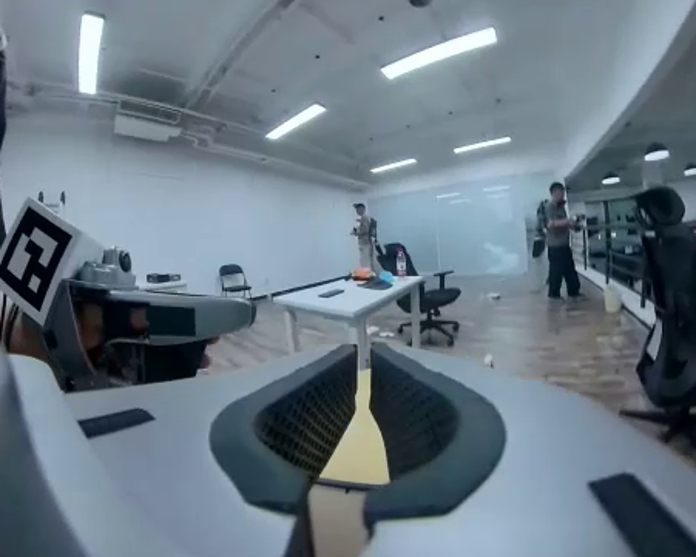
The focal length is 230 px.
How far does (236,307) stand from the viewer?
0.176 meters

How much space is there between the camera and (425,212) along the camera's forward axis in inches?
226.84

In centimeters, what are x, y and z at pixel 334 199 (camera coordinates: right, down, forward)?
(-39.2, -208.6, 597.9)

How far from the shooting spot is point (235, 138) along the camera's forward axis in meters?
3.476

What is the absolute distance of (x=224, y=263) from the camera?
160.31 inches

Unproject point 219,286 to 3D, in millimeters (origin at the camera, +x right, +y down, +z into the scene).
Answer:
(-2310, 200, 4032)

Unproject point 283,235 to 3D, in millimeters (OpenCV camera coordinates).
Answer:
(-1416, -907, 4936)

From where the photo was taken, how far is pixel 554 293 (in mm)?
2755

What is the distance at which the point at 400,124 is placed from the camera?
446.5 centimetres

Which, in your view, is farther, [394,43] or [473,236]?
[473,236]

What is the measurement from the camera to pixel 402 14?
61.96 inches

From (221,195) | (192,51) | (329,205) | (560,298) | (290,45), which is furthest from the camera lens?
(329,205)

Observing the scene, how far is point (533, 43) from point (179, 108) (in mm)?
5133

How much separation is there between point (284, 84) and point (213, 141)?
4.911 feet

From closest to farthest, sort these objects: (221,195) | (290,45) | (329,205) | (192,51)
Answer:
1. (192,51)
2. (290,45)
3. (221,195)
4. (329,205)

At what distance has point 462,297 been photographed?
366.6 centimetres

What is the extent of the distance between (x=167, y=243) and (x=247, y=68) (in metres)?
2.974

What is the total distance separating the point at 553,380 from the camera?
51.46 inches

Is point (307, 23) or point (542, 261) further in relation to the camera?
point (542, 261)

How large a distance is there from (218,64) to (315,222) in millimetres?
3957

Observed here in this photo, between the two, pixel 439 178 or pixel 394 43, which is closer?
pixel 394 43

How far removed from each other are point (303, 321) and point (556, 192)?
12.946ft

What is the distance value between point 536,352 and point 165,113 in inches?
207.87
